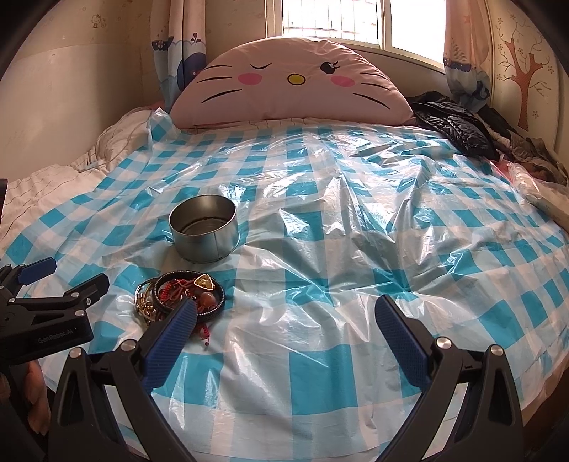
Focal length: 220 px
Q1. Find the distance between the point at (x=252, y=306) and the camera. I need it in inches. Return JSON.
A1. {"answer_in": 8.3}

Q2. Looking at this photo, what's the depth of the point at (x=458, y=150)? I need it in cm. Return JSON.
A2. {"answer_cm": 59.6}

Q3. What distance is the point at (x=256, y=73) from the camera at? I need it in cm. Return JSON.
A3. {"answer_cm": 72.0}

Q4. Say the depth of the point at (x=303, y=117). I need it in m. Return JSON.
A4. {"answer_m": 0.809}

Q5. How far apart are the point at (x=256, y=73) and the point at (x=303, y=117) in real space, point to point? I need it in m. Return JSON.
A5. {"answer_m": 0.288}

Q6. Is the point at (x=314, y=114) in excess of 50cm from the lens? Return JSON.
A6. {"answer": true}

